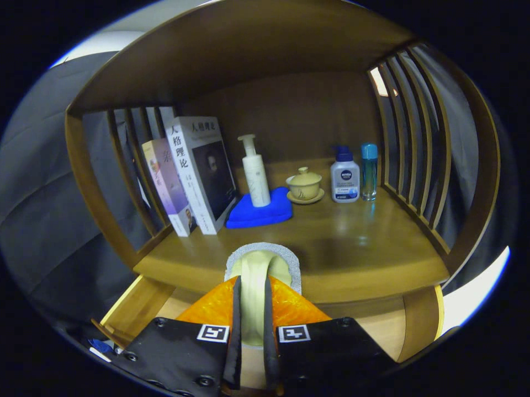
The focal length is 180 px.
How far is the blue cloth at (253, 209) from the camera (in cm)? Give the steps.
Real size ≈ 13.1 cm
Opposite edges: (229, 215), (290, 202)
Size in the image = √((290 - 229)² + (215 - 202)²) = 62 px
Depth = focal length · real size / size in the image = 180 · 13.1 / 62 = 38.0 cm
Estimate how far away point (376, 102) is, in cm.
28.7
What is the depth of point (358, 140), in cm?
37.1
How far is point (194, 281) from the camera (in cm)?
24.4
